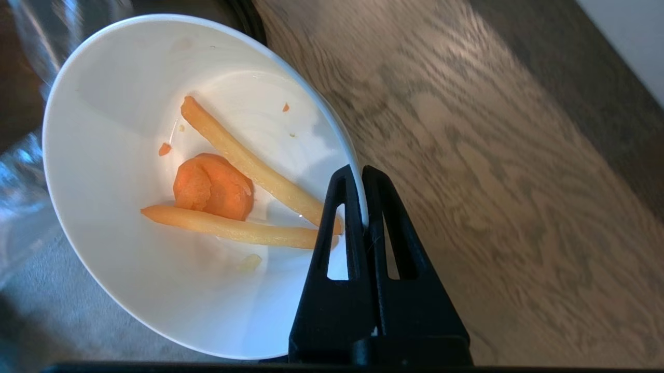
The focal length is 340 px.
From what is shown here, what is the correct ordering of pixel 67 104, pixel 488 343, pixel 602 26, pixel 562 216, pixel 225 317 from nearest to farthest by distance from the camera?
1. pixel 67 104
2. pixel 225 317
3. pixel 602 26
4. pixel 562 216
5. pixel 488 343

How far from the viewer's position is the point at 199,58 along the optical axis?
0.404ft

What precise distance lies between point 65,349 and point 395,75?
974 millimetres

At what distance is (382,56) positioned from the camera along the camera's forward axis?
0.435 meters

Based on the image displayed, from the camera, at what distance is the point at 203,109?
0.143m

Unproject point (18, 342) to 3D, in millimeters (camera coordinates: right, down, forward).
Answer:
(-775, 381, 816)

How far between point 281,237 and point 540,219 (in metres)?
0.477

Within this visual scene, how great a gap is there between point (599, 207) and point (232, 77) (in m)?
0.541

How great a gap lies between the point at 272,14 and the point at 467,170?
13.44 inches

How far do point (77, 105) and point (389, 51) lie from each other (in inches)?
15.17

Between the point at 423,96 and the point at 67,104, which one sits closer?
the point at 67,104

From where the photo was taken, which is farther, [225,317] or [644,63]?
[644,63]

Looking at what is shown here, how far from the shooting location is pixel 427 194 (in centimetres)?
50.2

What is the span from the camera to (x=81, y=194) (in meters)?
0.128

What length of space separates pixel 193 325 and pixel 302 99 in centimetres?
10.3

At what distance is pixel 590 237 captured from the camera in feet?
1.611

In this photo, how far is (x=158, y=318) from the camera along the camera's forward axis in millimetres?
135

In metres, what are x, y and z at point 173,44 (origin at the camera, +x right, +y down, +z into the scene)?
(-0.055, -0.048, 0.112)

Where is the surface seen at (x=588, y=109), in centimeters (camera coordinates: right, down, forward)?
(32.3, -10.0, 42.2)

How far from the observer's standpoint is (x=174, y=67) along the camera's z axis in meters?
0.125

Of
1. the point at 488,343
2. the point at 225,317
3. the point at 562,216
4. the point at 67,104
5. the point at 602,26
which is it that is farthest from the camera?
the point at 488,343

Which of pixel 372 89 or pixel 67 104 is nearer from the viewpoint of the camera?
pixel 67 104

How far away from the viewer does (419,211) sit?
515mm
